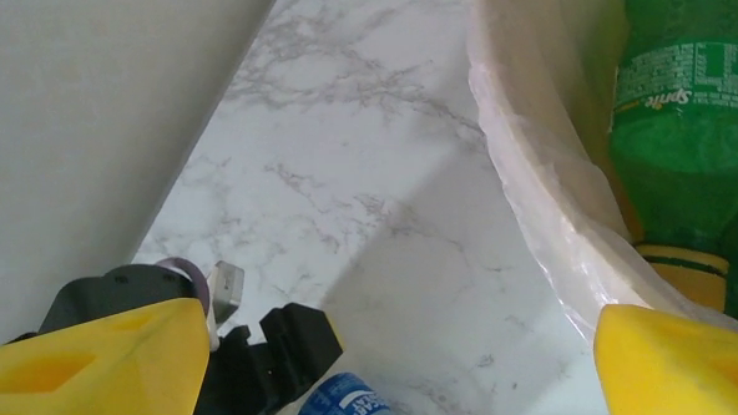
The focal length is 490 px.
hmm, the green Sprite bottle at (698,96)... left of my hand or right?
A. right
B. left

A.

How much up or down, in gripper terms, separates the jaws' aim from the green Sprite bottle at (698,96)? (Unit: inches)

0.5 inches up

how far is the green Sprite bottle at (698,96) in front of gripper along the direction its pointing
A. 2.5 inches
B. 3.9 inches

B.

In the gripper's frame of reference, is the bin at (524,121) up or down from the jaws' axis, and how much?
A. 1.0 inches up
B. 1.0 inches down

A.

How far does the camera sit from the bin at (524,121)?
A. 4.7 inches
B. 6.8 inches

A.

